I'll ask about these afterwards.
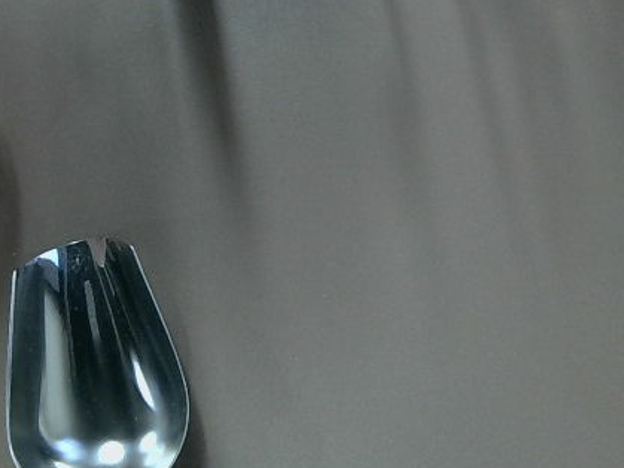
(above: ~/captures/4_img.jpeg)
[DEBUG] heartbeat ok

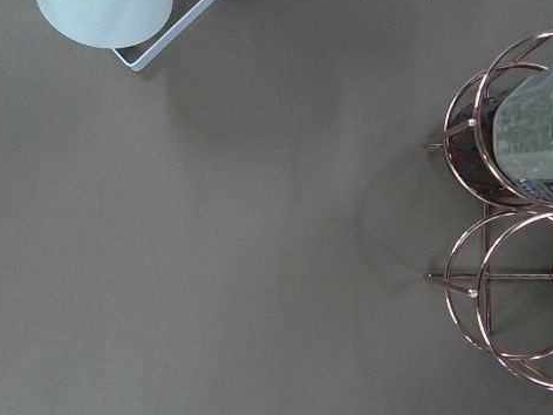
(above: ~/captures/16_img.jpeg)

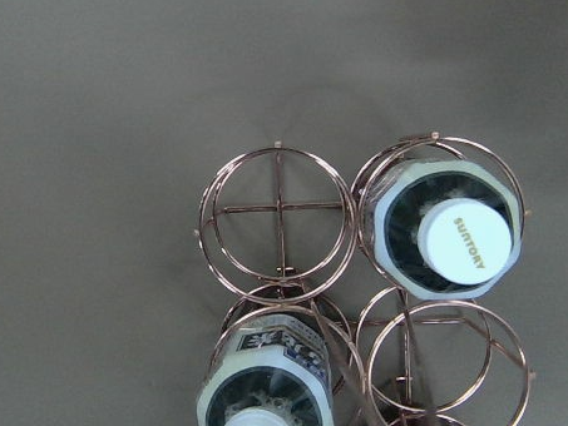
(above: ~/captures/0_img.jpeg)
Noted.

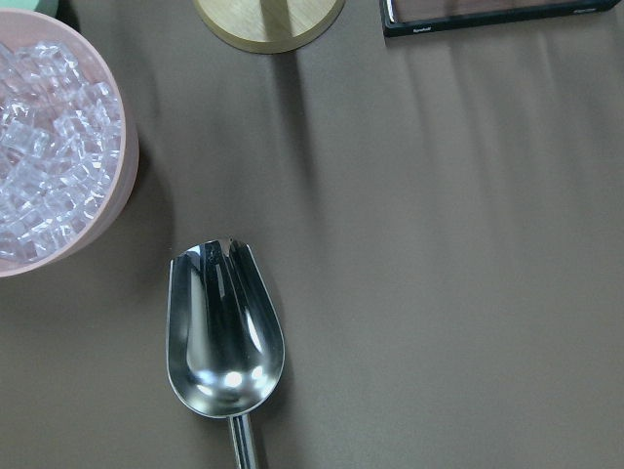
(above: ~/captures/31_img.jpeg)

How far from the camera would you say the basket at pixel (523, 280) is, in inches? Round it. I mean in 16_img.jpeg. 15 inches.
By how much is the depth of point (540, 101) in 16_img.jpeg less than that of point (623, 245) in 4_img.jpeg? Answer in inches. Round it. 7 inches.
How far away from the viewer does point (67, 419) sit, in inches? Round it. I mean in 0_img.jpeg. 18 inches.
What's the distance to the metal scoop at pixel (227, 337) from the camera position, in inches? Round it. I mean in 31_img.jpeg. 15 inches.
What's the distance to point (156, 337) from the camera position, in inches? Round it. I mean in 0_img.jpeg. 18 inches.
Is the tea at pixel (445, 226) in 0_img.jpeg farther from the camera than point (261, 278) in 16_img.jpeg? No.
